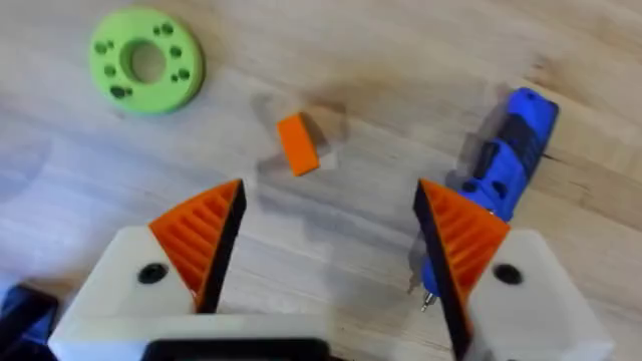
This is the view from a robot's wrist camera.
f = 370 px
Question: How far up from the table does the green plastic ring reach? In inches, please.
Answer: About 0.8 inches

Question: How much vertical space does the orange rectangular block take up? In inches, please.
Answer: About 3.6 inches

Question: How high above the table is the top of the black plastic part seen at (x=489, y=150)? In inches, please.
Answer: About 1.2 inches

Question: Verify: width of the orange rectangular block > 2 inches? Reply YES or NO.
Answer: NO

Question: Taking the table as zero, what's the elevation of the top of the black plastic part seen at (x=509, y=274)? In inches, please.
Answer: About 10.3 inches

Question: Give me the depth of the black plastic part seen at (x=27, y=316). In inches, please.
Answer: About 13.1 inches

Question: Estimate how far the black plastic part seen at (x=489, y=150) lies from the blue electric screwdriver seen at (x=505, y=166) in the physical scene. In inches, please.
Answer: About 0.8 inches

